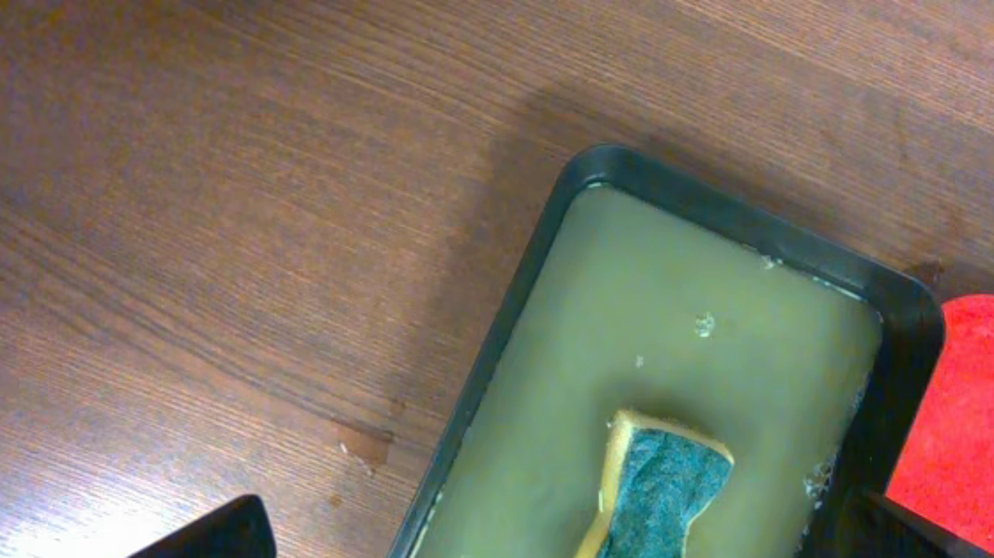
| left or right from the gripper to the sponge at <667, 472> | right |
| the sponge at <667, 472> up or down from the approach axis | down |
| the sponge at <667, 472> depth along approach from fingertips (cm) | 13.0 |
